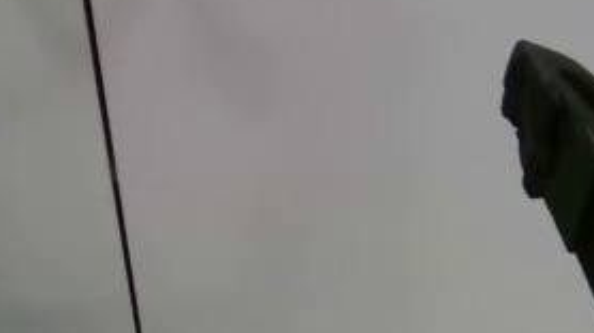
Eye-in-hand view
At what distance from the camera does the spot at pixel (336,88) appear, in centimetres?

approx. 39.0 cm

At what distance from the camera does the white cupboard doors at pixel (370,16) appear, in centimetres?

approx. 35.8 cm

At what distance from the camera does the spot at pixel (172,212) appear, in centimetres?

approx. 44.4 cm

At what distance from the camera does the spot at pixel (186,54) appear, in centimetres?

approx. 35.5 cm

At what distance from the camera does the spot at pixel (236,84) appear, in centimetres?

approx. 37.5 cm

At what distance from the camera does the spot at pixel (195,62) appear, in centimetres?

approx. 36.1 cm

